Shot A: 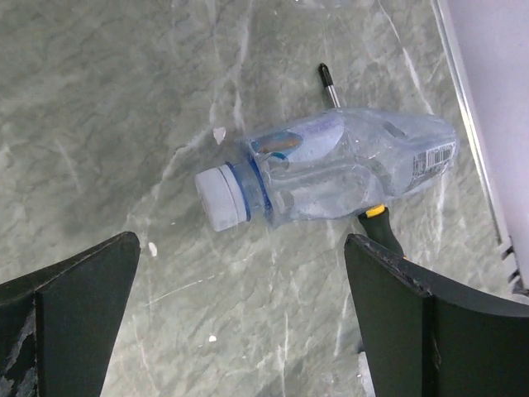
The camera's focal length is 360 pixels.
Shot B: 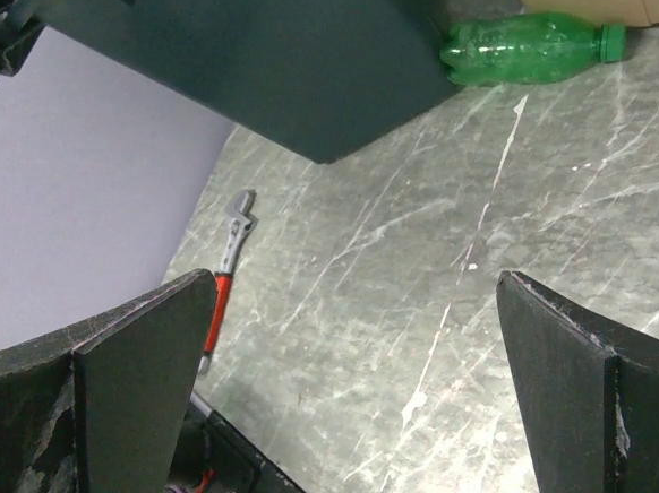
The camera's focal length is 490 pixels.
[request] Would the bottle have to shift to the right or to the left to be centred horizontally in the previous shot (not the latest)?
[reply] left
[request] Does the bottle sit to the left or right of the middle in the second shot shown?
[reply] right
